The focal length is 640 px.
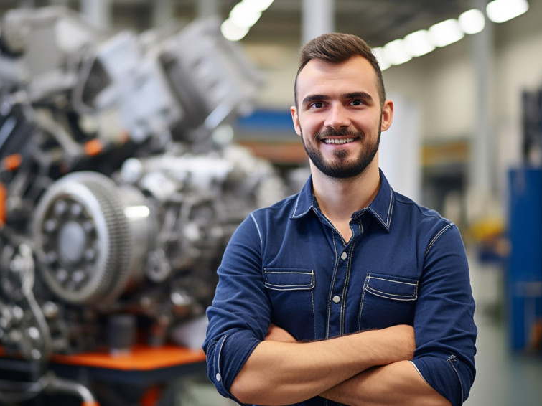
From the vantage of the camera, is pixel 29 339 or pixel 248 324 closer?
pixel 248 324

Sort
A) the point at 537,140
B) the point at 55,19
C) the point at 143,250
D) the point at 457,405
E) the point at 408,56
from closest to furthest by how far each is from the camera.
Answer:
the point at 457,405 < the point at 143,250 < the point at 55,19 < the point at 537,140 < the point at 408,56

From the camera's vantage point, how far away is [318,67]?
150 centimetres

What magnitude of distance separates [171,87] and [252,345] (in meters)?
2.94

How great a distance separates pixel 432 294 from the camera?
1484 mm

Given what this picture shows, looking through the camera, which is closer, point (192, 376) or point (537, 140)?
point (192, 376)

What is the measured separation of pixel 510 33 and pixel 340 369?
43.4 ft

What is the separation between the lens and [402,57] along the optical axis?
16479mm

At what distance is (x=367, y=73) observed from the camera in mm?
1493

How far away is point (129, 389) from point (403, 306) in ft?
8.17

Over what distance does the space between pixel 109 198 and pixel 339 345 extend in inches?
78.6

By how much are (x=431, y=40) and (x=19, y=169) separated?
1263cm

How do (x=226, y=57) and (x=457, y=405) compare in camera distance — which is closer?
(x=457, y=405)

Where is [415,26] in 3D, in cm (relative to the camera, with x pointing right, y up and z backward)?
(338, 415, -1511)

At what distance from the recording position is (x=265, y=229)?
1.62 meters

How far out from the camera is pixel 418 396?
1.44 meters

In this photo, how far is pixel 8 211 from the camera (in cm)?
372

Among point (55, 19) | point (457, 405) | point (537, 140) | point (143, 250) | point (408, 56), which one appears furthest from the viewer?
point (408, 56)

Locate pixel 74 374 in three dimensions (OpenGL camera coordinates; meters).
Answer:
(-1.05, -0.92, -3.40)

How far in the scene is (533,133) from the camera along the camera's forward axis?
7.03 metres

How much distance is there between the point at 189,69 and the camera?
13.5 feet

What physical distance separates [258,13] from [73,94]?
943cm

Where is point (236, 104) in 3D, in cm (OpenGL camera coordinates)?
(-22, 63, -412)
